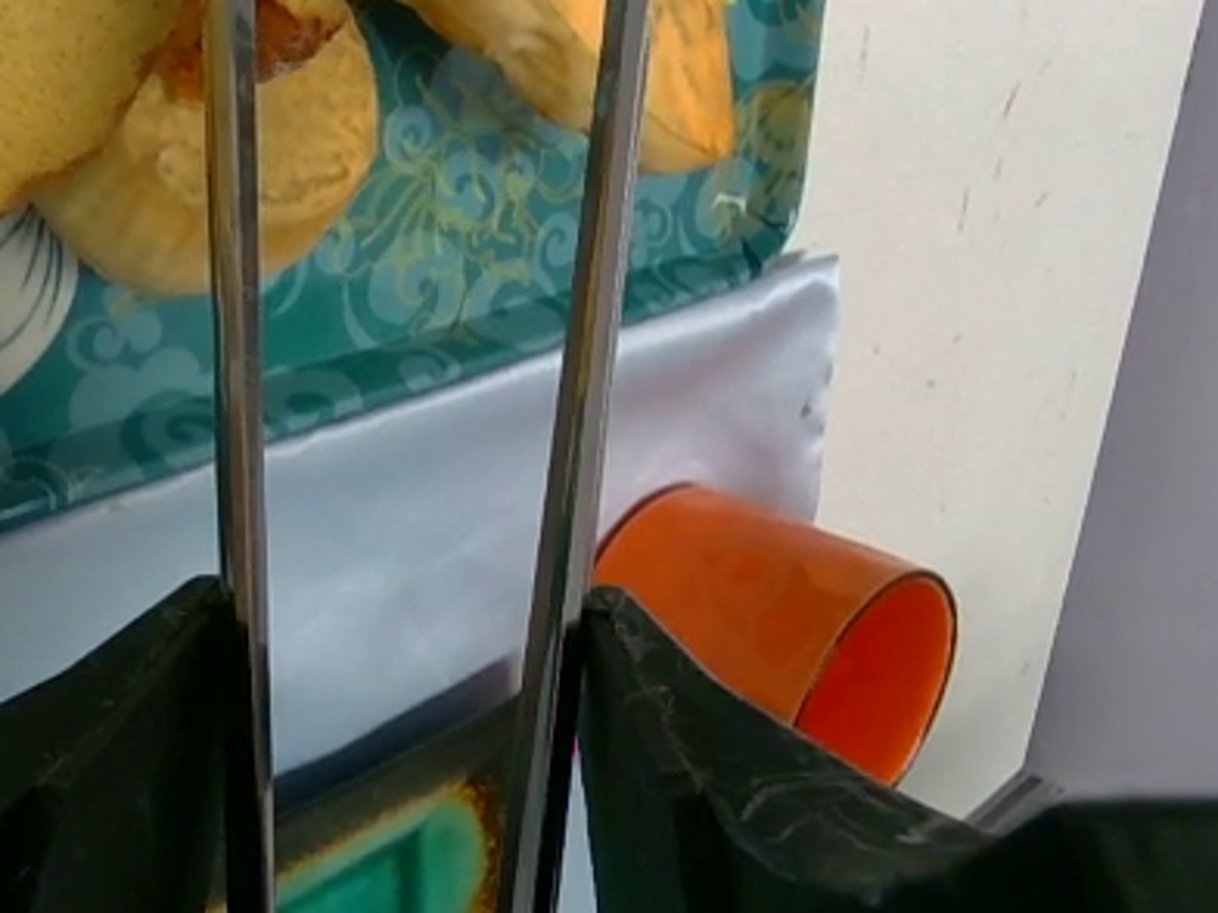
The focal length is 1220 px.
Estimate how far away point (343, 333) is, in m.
0.282
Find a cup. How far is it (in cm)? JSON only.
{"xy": [815, 622], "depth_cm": 32.6}
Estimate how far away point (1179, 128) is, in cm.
58.6
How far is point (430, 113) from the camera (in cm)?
27.6
